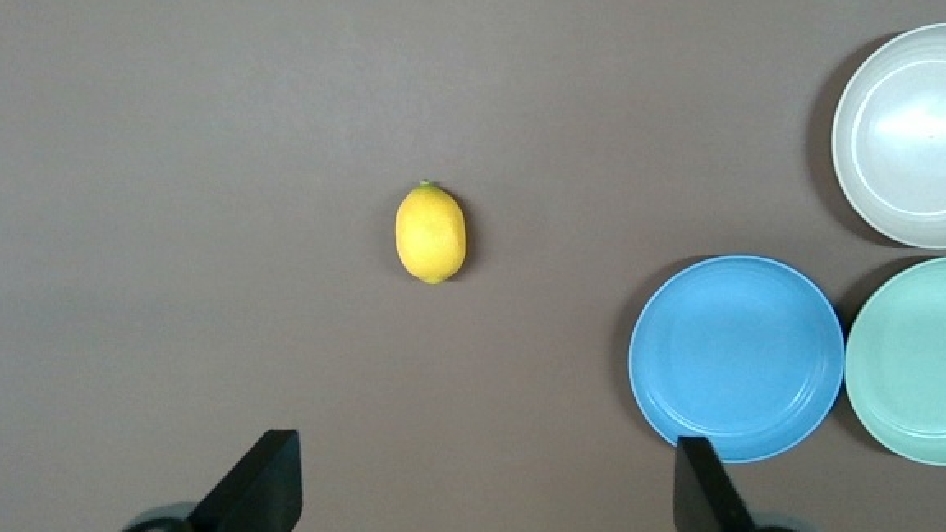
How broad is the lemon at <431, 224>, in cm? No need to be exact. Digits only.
6

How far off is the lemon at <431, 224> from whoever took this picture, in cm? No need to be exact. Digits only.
55

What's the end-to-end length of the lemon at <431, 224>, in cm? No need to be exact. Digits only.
9

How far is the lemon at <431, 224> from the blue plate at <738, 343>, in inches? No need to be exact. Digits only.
12

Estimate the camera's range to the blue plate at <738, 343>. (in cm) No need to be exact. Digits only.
60

